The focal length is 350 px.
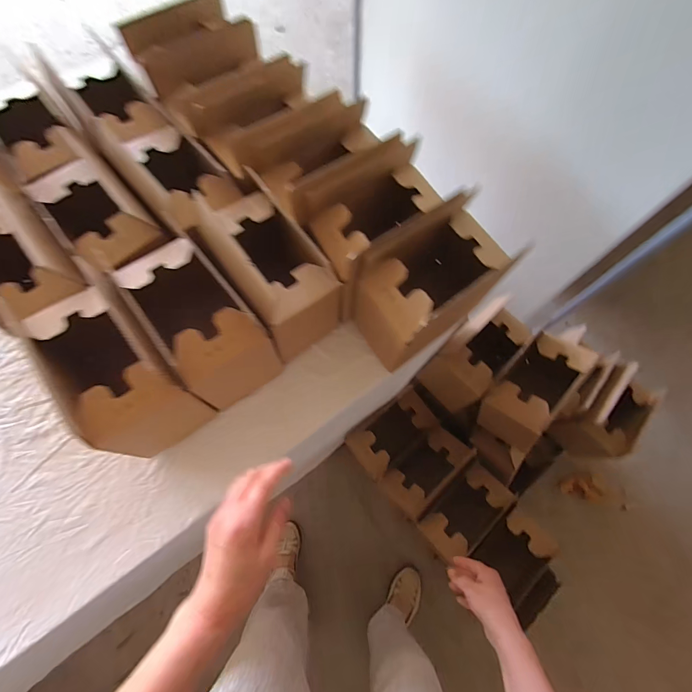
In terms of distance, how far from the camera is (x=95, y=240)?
0.54 m

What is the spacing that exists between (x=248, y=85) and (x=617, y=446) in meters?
1.20

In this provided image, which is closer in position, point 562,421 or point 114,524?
point 114,524

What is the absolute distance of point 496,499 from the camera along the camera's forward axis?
33.80 inches

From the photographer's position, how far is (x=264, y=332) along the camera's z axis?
0.51m

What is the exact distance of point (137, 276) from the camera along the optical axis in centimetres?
50.9

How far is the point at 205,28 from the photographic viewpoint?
72.2 centimetres

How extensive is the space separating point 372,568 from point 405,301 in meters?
1.07

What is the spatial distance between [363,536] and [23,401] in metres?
1.03

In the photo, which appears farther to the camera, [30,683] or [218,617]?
[30,683]

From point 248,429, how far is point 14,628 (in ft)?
1.40

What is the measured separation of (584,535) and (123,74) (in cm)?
176.2

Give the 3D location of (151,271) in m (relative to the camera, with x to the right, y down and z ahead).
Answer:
(-0.289, -0.110, 0.519)

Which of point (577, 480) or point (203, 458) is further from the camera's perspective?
point (577, 480)

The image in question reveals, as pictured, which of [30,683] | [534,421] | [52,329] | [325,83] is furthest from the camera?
[325,83]

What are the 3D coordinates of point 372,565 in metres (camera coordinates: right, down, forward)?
(0.092, 0.751, 1.191)

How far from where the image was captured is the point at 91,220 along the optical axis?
61.1cm

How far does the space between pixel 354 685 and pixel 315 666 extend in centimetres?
13.5

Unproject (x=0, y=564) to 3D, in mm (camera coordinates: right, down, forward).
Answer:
(-537, 340, 542)

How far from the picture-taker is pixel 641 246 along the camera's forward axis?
2.015 feet

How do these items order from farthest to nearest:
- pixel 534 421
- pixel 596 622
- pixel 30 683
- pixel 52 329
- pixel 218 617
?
pixel 596 622 → pixel 30 683 → pixel 534 421 → pixel 52 329 → pixel 218 617

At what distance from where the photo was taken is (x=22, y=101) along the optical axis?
2.123ft

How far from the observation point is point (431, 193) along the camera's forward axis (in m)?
0.59
